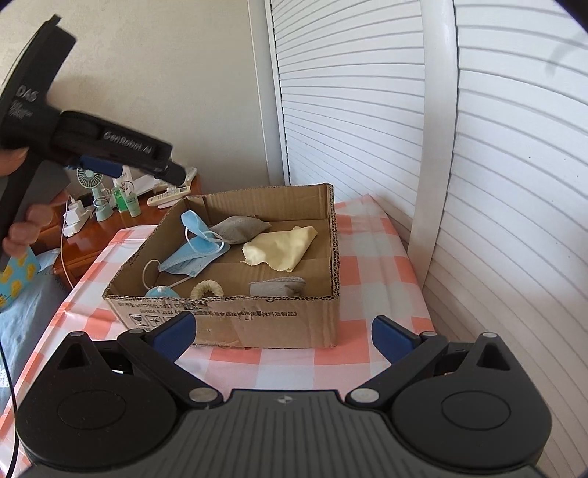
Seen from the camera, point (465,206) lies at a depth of 262 mm.
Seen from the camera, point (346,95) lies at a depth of 486 mm.
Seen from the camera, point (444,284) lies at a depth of 329 mm.
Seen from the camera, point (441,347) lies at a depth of 75 mm.
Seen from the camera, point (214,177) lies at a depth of 1034 mm.
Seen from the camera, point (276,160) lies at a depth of 1048 mm.
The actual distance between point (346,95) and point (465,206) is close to 358 mm.
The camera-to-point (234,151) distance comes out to 1001 mm.
